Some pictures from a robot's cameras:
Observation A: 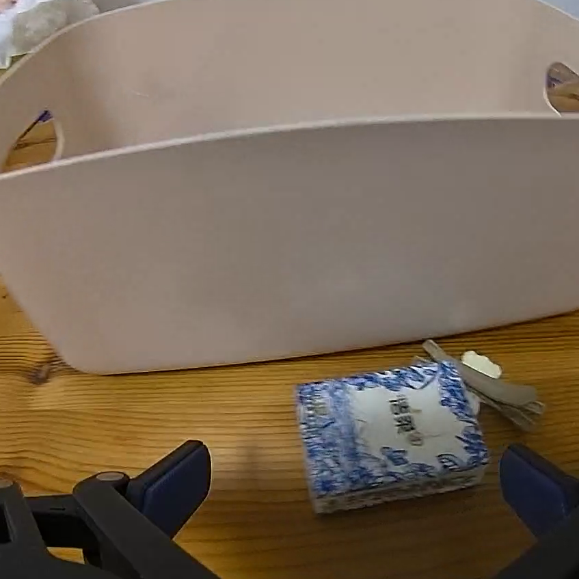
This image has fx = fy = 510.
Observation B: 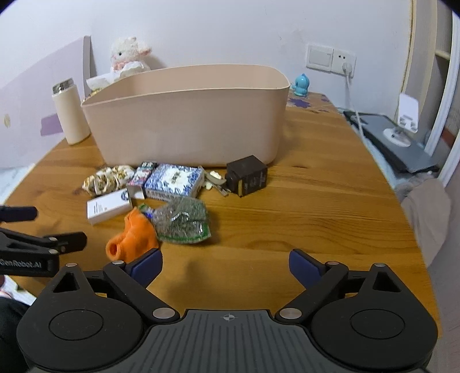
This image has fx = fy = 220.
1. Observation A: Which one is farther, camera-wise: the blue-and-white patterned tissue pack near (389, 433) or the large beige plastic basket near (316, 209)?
the blue-and-white patterned tissue pack
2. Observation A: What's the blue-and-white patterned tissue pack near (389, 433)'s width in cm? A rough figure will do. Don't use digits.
six centimetres
